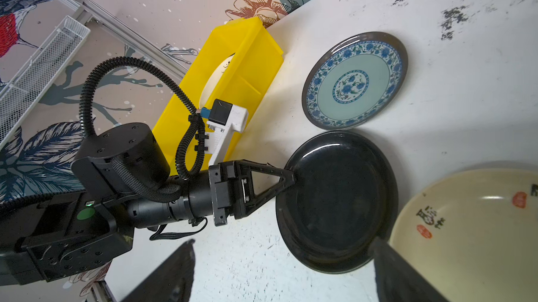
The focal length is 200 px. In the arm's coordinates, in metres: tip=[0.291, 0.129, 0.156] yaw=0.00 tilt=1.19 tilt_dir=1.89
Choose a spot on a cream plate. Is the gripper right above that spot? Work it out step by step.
Cream plate: pixel (482, 238)
Where the gripper would land: (380, 270)
Error right in the image: about 0.082 m
Error up in the image: about 0.017 m
Image right, in the arm's axes = (cos(yaw), sin(yaw)) = (cos(0.00), sin(0.00)) = (1.000, 0.000)
Image up, in the arm's axes = (-sin(yaw), cos(yaw)) = (0.000, 1.000)
Move = error right * image right + error up * image up = 0.082 * (1.000, 0.000) + 0.017 * (0.000, 1.000) = (0.082, 0.017) m
Target = tip + move = (0.291, 0.129) + (0.082, 0.017) = (0.373, 0.146) m
Length of the move = sqrt(0.082^2 + 0.017^2) = 0.084 m
Lined up (within 0.02 m)? 0.084 >= 0.02, so no
